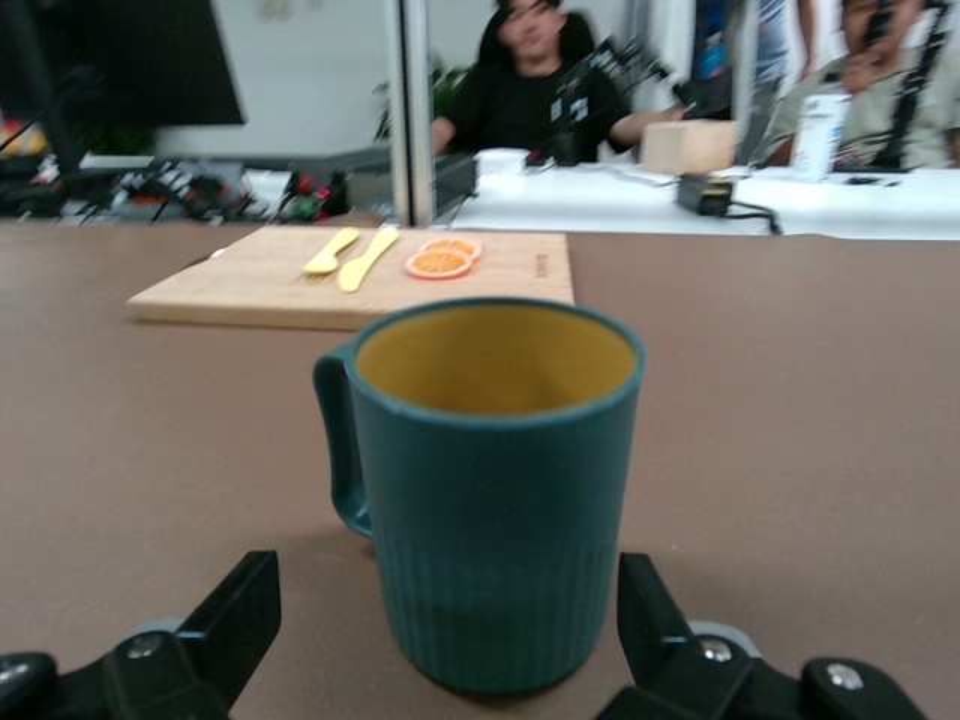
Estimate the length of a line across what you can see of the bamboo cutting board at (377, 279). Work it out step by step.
True size ≈ 32.7 cm
Edge pixels: (177, 273), (571, 285)
Size in the image = sqrt((571 - 177)^2 + (285 - 273)^2) = 394 px
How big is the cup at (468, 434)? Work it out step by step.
True size ≈ 11.5 cm
Edge pixels: (433, 678), (489, 298)
Size in the image = sqrt((489 - 433)^2 + (678 - 298)^2) = 384 px
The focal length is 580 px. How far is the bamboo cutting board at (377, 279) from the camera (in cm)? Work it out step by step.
Depth = focal length * true size / size in the image = 580 * 32.7 / 394 = 48.1 cm
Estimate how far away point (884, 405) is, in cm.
31.9
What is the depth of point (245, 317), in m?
0.418
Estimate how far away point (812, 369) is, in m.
0.359
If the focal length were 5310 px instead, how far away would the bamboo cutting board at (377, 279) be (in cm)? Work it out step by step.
Depth = focal length * true size / size in the image = 5310 * 32.7 / 394 = 440.7 cm
